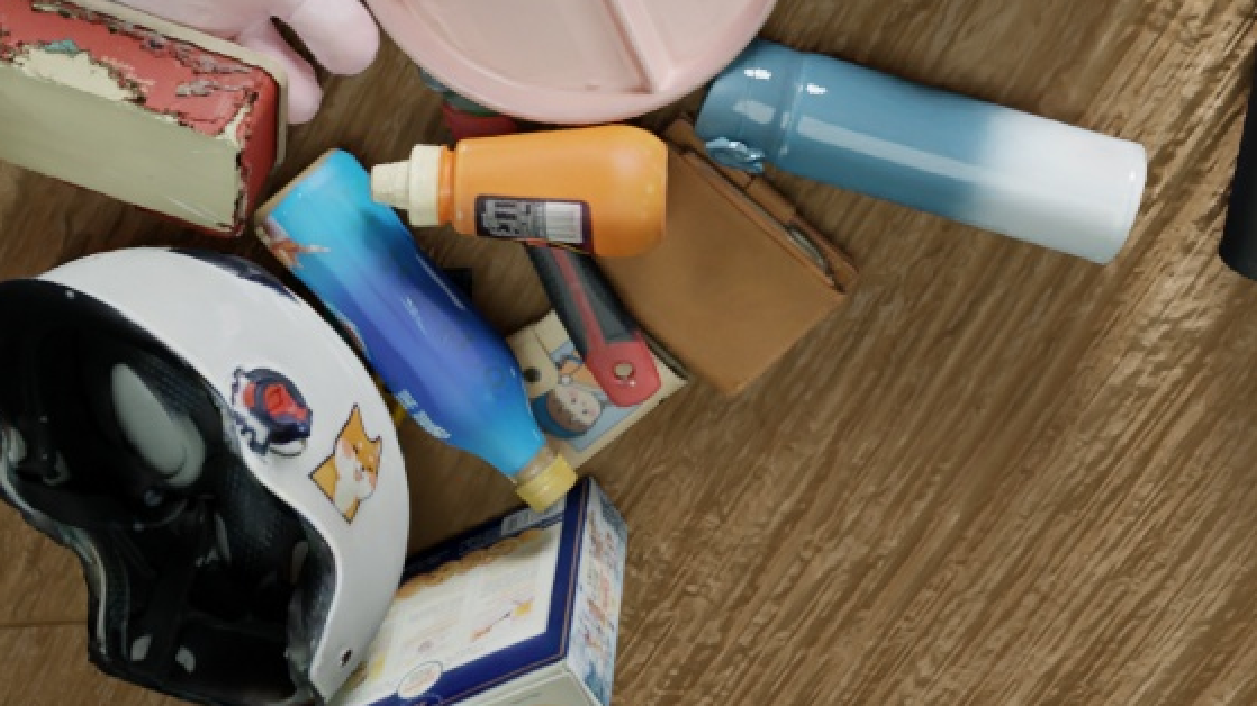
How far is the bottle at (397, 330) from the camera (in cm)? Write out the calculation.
Edge pixels: (292, 179), (554, 502)
Physical size across the view ≈ 21.9 cm
Apparent size = √((554 − 292)² + (502 − 179)²) = 416 px
Focal length ≈ 2060 px
Distance = focal length × physical size / apparent size = 2060 × 21.9 / 416 = 108.4 cm
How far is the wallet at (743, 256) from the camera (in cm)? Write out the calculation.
Edge pixels: (664, 135), (841, 307)
Physical size across the view ≈ 13.0 cm
Apparent size = √((841 − 664)² + (307 − 135)²) = 247 px
Distance = focal length × physical size / apparent size = 2060 × 13.0 / 247 = 108.4 cm
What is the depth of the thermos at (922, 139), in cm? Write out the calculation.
Edge pixels: (706, 90), (1141, 204)
Physical size across the view ≈ 22.5 cm
Apparent size = √((1141 − 706)² + (204 − 90)²) = 450 px
Distance = focal length × physical size / apparent size = 2060 × 22.5 / 450 = 103.0 cm
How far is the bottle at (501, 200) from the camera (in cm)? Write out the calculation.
Edge pixels: (372, 190), (667, 190)
Physical size across the view ≈ 14.8 cm
Apparent size = 667 − 372 = 295 px
Distance = focal length × physical size / apparent size = 2060 × 14.8 / 295 = 103.3 cm
